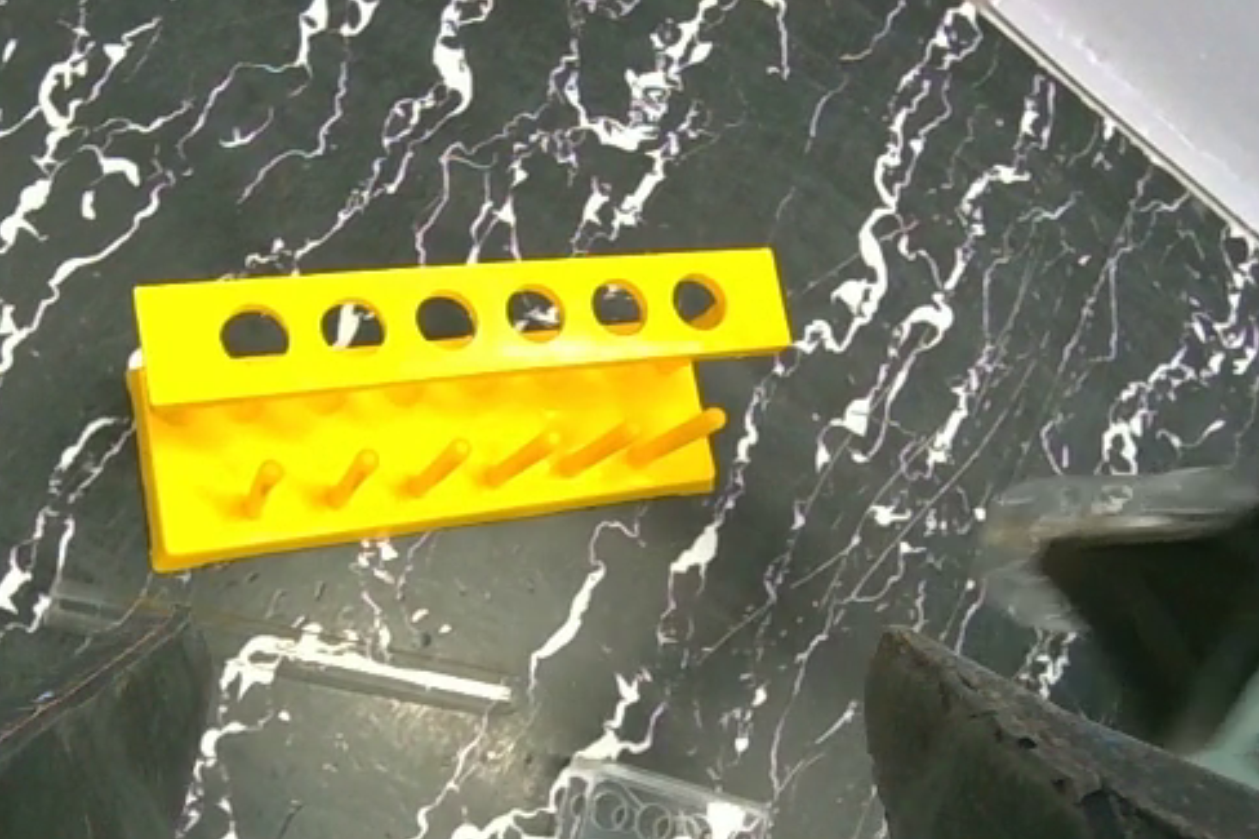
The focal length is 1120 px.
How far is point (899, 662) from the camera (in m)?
0.137
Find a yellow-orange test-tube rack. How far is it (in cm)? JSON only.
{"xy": [310, 429], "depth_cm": 43.1}
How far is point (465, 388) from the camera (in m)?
0.453
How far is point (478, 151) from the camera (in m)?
0.492
